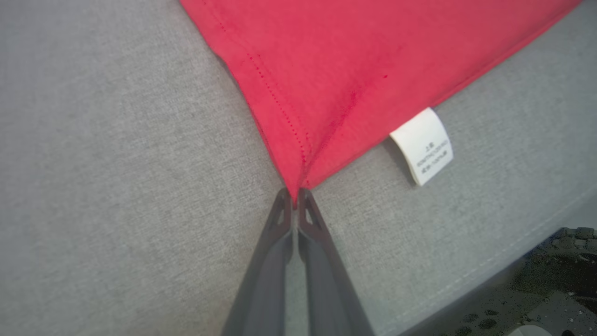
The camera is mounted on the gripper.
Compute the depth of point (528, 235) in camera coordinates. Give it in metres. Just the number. 0.121
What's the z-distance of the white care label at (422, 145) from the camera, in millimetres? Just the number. 108
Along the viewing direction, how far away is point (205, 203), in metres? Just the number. 0.111
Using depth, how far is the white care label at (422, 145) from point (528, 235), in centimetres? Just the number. 8.4
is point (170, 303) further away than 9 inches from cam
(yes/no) no
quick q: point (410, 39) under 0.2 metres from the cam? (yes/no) yes
